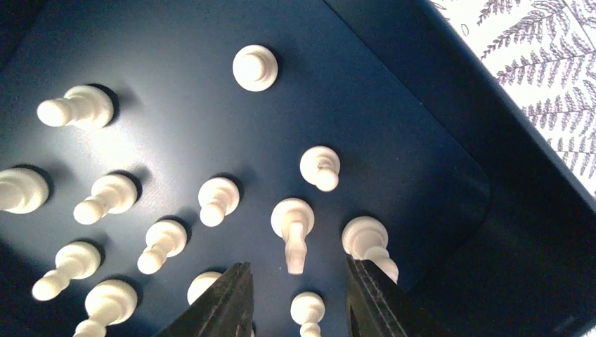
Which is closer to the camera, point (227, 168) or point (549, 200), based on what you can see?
point (549, 200)

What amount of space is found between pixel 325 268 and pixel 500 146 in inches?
3.39

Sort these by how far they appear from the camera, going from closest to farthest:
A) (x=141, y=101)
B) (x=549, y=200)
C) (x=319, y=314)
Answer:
(x=549, y=200) < (x=141, y=101) < (x=319, y=314)

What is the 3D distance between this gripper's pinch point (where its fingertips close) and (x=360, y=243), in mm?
38

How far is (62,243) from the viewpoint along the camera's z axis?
12.5 centimetres

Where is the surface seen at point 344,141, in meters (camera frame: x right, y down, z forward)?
(0.018, -0.012, 0.122)

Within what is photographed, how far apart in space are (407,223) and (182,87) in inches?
4.28

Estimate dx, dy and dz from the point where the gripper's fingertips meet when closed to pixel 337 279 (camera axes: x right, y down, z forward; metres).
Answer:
(0.016, 0.016, 0.045)

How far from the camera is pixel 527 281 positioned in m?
0.104

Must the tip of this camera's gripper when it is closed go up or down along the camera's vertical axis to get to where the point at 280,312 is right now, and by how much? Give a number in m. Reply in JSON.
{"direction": "down", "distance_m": 0.033}

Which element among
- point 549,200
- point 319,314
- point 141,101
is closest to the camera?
point 549,200

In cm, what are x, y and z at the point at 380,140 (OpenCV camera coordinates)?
(3.3, -1.2, 12.3)

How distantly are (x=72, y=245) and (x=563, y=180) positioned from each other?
16.7 cm

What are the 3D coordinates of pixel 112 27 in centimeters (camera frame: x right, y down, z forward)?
(-6.5, -5.0, 10.4)

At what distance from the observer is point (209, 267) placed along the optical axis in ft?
0.438

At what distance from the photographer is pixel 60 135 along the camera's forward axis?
0.370 ft

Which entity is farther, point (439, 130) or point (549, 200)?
point (439, 130)

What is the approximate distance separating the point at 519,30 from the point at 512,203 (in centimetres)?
6.8

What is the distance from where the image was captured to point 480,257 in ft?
0.414

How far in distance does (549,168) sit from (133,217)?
14.1 centimetres

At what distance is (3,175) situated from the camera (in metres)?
0.109

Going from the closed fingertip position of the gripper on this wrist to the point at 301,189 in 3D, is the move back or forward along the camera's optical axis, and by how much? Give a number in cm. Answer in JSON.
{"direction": "forward", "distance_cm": 3.1}

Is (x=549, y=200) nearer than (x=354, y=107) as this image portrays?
Yes

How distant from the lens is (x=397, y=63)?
0.101m

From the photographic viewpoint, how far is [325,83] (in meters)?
0.115

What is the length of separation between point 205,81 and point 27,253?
10.5cm

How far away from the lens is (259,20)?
0.350 feet
